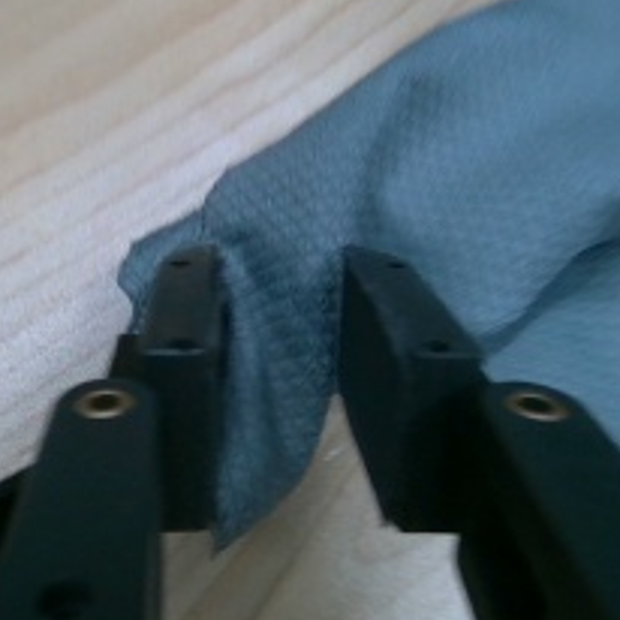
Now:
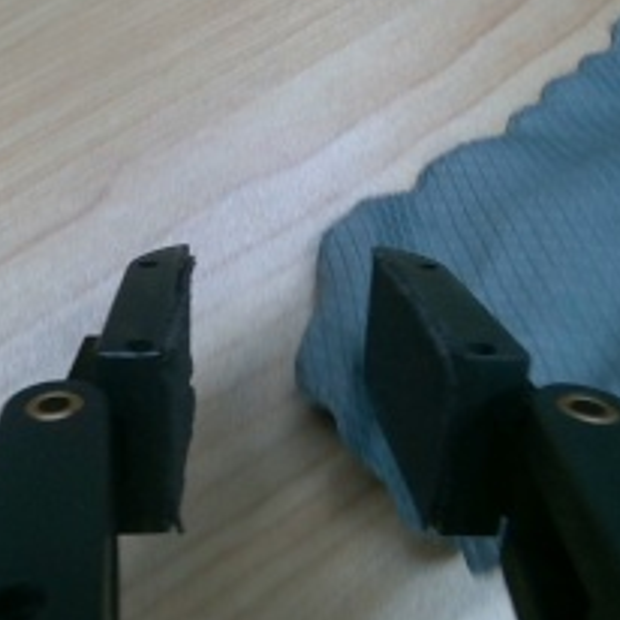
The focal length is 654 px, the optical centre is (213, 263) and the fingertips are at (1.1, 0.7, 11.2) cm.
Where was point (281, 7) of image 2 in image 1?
out of view
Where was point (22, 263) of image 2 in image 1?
out of view
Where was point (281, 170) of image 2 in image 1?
[76, 99]
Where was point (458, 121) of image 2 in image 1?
[244, 49]
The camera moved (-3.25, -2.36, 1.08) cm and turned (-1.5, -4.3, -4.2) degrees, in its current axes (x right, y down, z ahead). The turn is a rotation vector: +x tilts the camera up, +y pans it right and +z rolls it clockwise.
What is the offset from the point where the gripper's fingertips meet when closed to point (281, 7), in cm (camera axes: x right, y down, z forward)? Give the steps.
Match in image 1: out of view, so can't triangulate
Depth by eye ~ 16.0 cm
Right of the camera = (x - centre x) * depth / focal length = (281 - 213) * 16.0 / 654 = 1.7 cm
Down from the camera = (y - centre y) * depth / focal length = (7 - 263) * 16.0 / 654 = -6.3 cm
Offset = (right, down, depth) - fingertips = (1.7, -6.3, 16.0) - (1.1, 0.7, 11.2) = (0.6, -7.0, 4.8) cm
Would the fingertips close on that exact spot? no
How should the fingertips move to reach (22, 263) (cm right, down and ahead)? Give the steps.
Match in image 1: out of view, so can't triangulate
Depth by eye ~ 13.2 cm
Right of the camera = (x - centre x) * depth / focal length = (22 - 213) * 13.2 / 654 = -3.9 cm
Down from the camera = (y - centre y) * depth / focal length = (263 - 263) * 13.2 / 654 = 0.0 cm
Offset = (right, down, depth) - fingertips = (-3.9, 0.0, 13.2) - (1.1, 0.7, 11.2) = (-5.0, -0.7, 2.0) cm
Would the fingertips close on that exact spot? no
